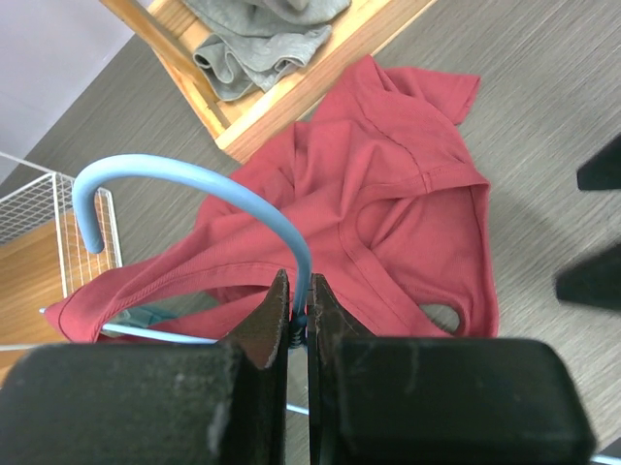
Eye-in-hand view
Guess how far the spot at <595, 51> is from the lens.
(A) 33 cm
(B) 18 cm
(A) 33 cm
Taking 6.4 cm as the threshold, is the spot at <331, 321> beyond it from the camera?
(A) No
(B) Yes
(B) Yes
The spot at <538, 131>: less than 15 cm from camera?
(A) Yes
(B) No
(B) No
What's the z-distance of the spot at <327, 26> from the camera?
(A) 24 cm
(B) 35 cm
(B) 35 cm
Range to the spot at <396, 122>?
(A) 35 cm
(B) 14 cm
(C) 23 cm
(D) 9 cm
(A) 35 cm
